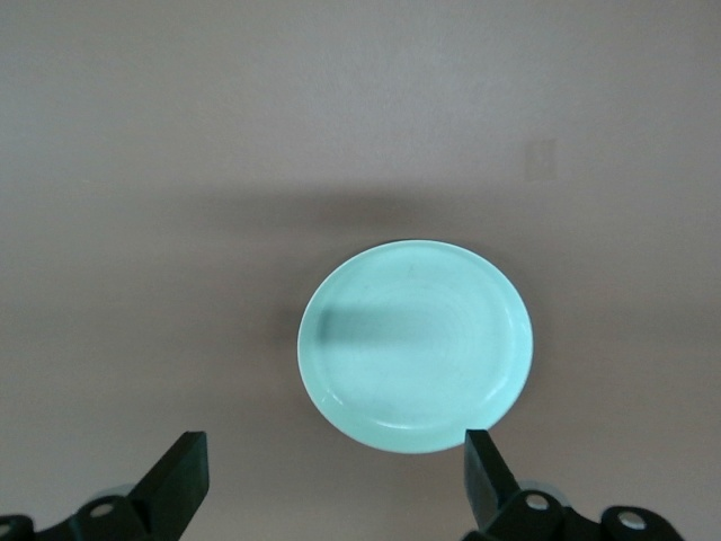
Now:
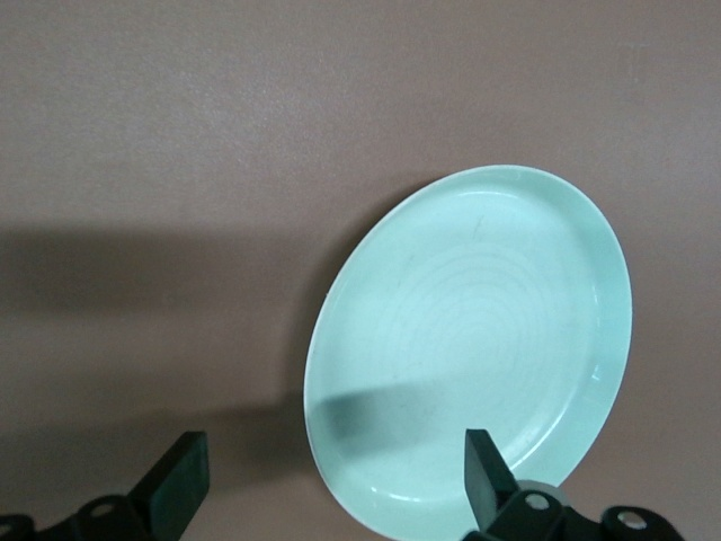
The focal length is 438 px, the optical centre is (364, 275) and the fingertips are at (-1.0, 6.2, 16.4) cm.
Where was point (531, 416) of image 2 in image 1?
[464, 389]
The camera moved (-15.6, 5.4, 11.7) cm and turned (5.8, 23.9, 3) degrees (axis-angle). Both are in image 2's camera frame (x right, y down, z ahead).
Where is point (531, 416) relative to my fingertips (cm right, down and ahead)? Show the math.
Match in image 1: (464, 389)
Lens distortion: small
Without the rotation = (464, 389) rotated by (-5.8, -23.9, -3) degrees = (286, 436)
Shift in x = 286 - 531 = -245 px
Pixels from centre = 286 - 364 = -78 px
Depth = (focal length * move right - pixels from centre * move ahead) / shift = (438 * (-15.6) - (-78) * 11.7) / (-245) = (-6832.8 - (-912.6)) / (-245) = -5920.2 / (-245) = 24.2 cm
Right of the camera = (x - centre x) * depth / focal length = (531 - 364) * 24.2 / 438 = 9.2 cm
Down from the camera = (y - centre y) * depth / focal length = (416 - 275) * 24.2 / 438 = 7.8 cm
From the fingertips = (right, down, depth) - fingertips = (9.2, 7.8, 24.2) - (-1.0, 6.2, 16.4) = (10.2, 1.6, 7.8) cm
Would closing now pinch that exact spot? no
